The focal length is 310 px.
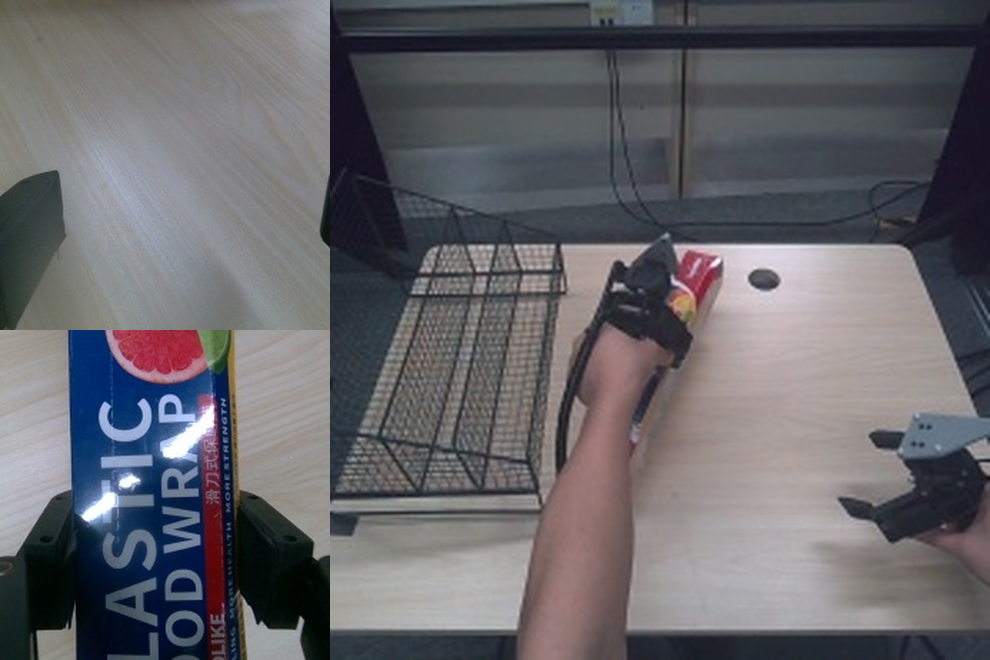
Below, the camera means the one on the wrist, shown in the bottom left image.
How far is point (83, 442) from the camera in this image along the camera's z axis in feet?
0.252

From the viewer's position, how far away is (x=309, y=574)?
0.074 m

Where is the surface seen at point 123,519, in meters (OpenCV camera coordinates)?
(-0.010, 0.006, 0.077)

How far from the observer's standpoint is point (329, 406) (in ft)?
0.743

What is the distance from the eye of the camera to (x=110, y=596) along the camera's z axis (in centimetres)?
7.5

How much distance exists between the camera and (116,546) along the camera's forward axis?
7.6 centimetres

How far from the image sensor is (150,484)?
3.05 inches

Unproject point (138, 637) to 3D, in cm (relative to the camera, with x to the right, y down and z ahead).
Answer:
(-0.7, 3.5, 7.5)

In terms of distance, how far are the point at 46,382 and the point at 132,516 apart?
14.1 cm

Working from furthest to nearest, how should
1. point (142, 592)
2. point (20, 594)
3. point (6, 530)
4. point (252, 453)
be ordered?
point (252, 453), point (6, 530), point (142, 592), point (20, 594)

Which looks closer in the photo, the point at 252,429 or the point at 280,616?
the point at 280,616

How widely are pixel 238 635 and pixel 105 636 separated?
32 mm

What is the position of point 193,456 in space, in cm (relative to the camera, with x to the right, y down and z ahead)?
(0.7, -1.0, 7.9)

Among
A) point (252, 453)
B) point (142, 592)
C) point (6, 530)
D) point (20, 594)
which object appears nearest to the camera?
point (20, 594)

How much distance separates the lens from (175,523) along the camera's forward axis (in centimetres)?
7.7

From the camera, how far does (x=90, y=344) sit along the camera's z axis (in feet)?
0.256

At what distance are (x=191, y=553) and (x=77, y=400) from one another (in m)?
0.048

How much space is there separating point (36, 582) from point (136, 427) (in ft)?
0.145

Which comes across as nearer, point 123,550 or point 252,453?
point 123,550

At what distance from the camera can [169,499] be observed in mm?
78

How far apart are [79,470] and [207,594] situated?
4.4cm

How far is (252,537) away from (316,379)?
18.7 centimetres

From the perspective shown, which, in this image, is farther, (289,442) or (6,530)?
(289,442)
